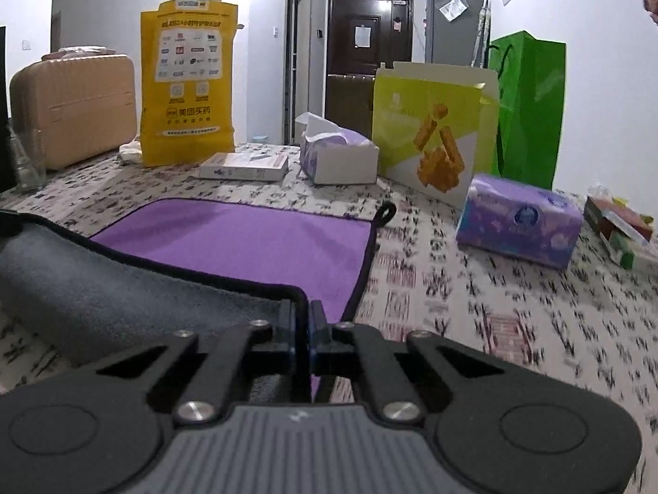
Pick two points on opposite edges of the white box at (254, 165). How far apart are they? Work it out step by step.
Real size ~ 13.8 cm
Endpoints: (201, 164), (287, 167)
Apparent size = sqrt((287 - 201)**2 + (167 - 164)**2) = 86 px
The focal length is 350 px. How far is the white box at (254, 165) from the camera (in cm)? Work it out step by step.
Distance from the camera = focal length * real size / apparent size = 350 * 13.8 / 86 = 56.2 cm
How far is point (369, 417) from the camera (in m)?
0.054
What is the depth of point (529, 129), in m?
0.412
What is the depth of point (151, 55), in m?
0.526
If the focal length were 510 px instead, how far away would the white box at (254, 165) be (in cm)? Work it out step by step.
Distance from the camera = focal length * real size / apparent size = 510 * 13.8 / 86 = 81.8 cm
